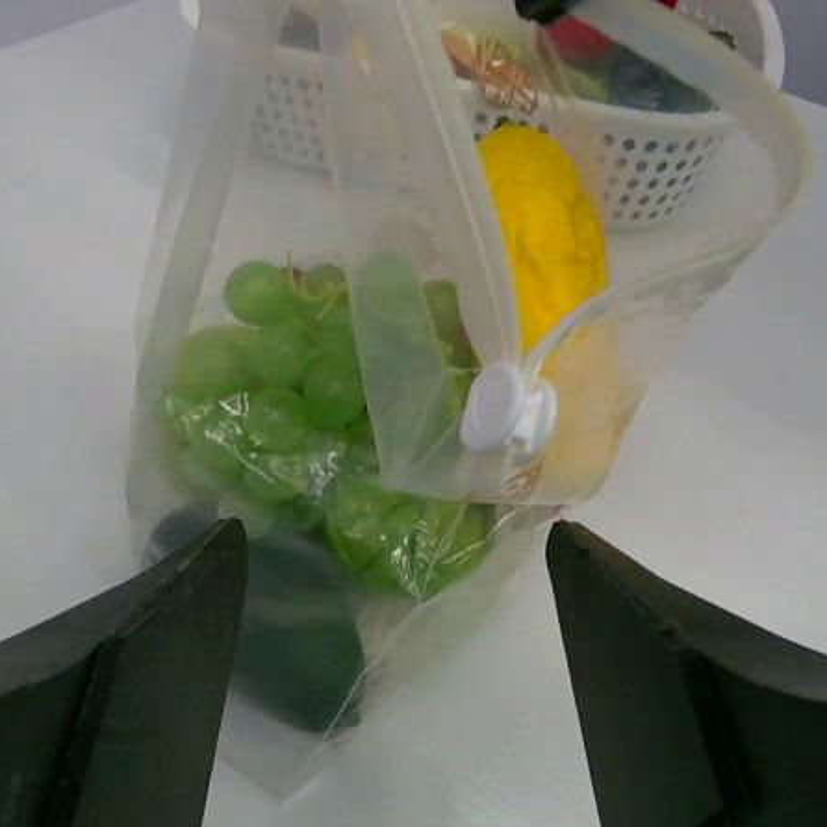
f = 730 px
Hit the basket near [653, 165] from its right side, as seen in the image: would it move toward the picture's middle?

yes

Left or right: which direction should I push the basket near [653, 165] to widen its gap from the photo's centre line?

right

